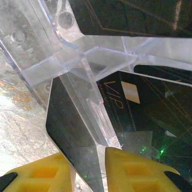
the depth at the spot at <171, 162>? The camera is 3.3 inches from the spot at <171, 162>.
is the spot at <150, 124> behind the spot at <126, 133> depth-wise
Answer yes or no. No.
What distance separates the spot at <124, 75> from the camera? Roughly 2.7 inches.
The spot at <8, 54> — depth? Around 3.5 inches.
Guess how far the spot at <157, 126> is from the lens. Somewhere near 2.9 inches.
